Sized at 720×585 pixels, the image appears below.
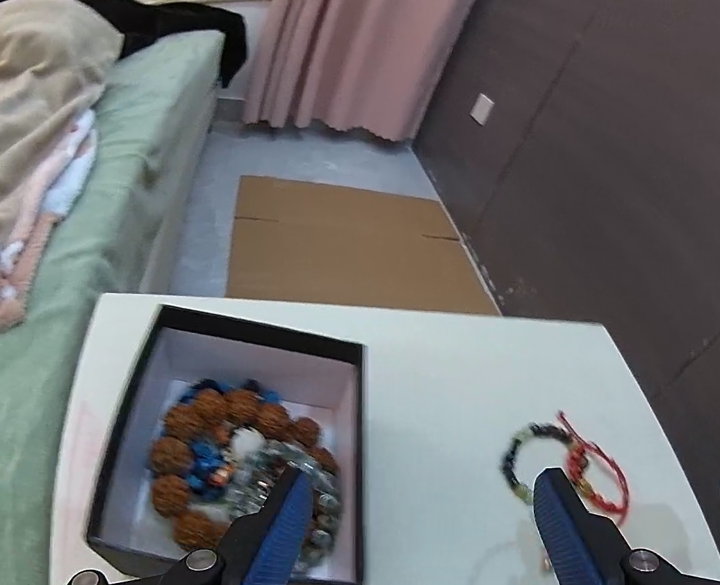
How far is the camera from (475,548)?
0.19 m

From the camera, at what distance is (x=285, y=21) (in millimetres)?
1236

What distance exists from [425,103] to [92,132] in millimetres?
1413

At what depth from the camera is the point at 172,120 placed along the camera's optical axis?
575 millimetres

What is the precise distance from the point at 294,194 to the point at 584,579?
1.28 metres

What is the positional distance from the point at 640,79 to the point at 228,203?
1069mm

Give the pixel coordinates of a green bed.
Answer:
(1, 380)

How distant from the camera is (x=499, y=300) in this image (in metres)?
1.11

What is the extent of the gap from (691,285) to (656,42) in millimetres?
538

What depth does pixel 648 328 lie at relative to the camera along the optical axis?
25.45 inches

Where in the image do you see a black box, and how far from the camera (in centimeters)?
(240, 423), 19.7 centimeters

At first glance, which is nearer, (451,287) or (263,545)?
(263,545)

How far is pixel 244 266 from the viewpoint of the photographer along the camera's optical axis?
3.227 feet

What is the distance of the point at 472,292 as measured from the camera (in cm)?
112.5

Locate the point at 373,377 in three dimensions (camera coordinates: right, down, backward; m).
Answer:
(0.008, 0.054, -0.268)

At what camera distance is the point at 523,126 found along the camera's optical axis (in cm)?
105.9

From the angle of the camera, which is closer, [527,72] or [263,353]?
[263,353]

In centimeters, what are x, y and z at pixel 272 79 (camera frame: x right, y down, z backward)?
(-32.9, -76.9, -138.2)

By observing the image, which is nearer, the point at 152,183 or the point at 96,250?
the point at 96,250

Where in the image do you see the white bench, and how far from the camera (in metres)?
(431, 380), 0.277 metres
